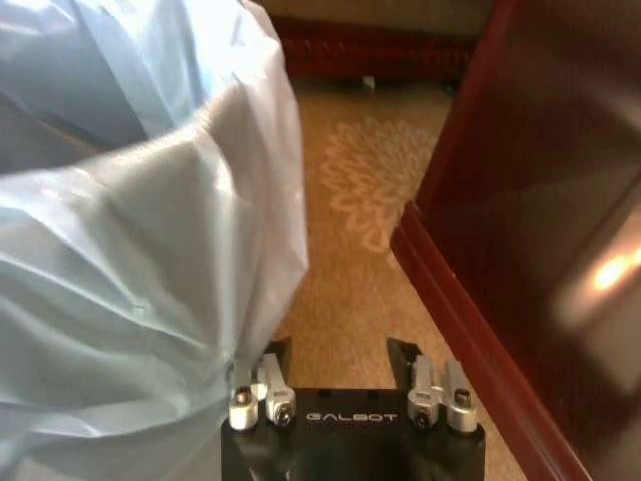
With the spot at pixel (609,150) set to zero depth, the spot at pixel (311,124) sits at four hundred twenty-eight millimetres.
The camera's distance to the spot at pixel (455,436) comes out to one hundred fourteen millimetres.
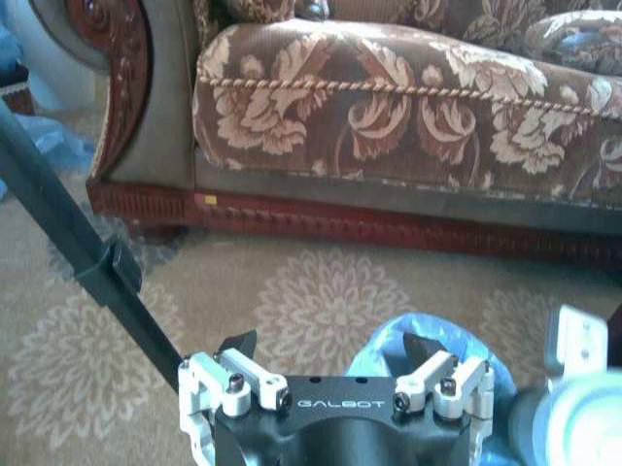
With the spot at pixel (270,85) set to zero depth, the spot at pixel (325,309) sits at one hundred ninety-nine millimetres.
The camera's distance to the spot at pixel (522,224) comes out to nine hundred thirty-four millimetres.
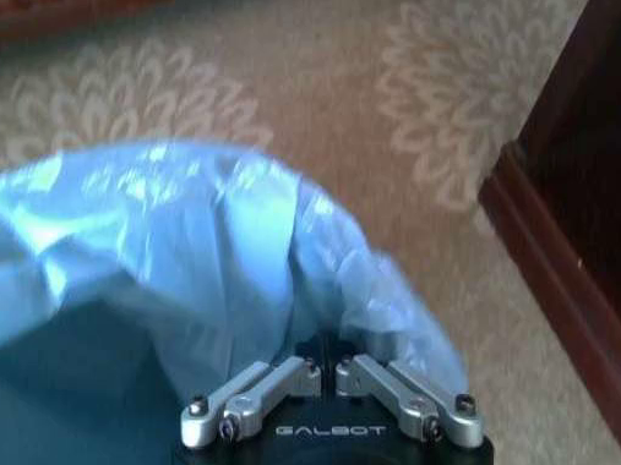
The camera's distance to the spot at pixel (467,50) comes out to six hundred twenty-five millimetres.
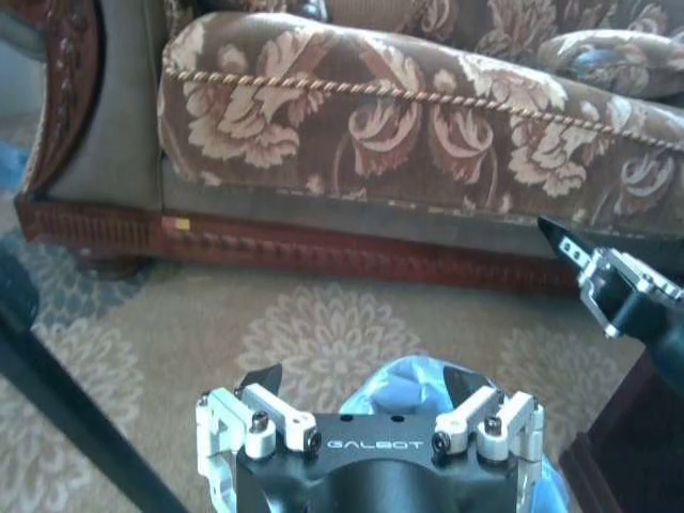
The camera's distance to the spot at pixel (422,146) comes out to six hundred sixty-four millimetres.
